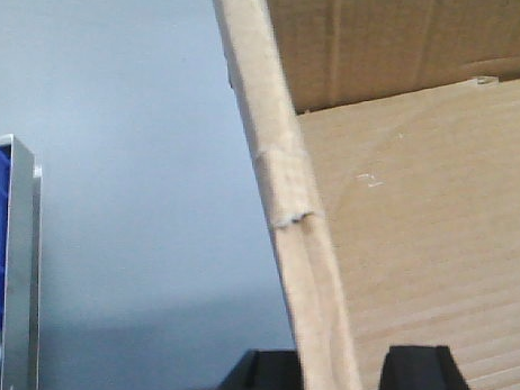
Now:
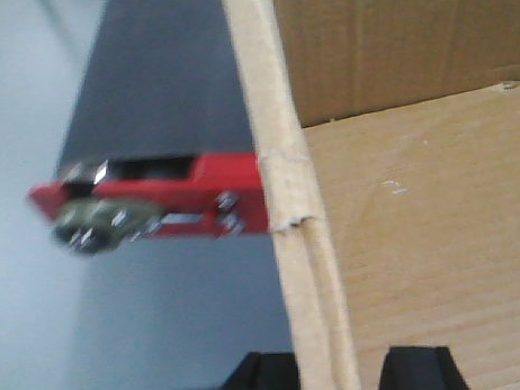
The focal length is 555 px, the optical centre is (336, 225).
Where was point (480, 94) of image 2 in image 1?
[454, 90]
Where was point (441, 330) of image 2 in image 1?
[416, 323]
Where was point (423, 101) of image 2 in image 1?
[398, 96]
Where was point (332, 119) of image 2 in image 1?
[307, 111]
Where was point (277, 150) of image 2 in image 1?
moved
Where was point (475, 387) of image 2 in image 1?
hidden
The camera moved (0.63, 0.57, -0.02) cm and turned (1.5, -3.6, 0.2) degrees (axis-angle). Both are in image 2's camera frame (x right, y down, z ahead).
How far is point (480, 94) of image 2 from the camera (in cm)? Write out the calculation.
In image 1: (454, 90)
Lens distortion: small
Corrected for the turn = (454, 90) rotated by (-1.5, 3.6, -0.2) degrees = (490, 103)
Shift in x = 490 - 480 = 10 px
Pixels from centre = 490 - 336 = 154 px
Depth = (focal length * move right - pixels from centre * move ahead) / shift = (555 * 0.63 - 154 * (-0.02)) / 10 = (349.65 - (-3.08)) / 10 = 352.73 / 10 = 35.3 cm
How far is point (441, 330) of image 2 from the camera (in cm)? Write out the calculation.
In image 1: (416, 323)
Lens distortion: small
Corrected for the turn = (416, 323) rotated by (-1.5, 3.6, -0.2) degrees = (453, 339)
Shift in x = 453 - 441 = 12 px
Pixels from centre = 453 - 336 = 117 px
Depth = (focal length * move right - pixels from centre * move ahead) / shift = (555 * 0.63 - 117 * (-0.02)) / 12 = (349.65 - (-2.34)) / 12 = 351.99 / 12 = 29.3 cm
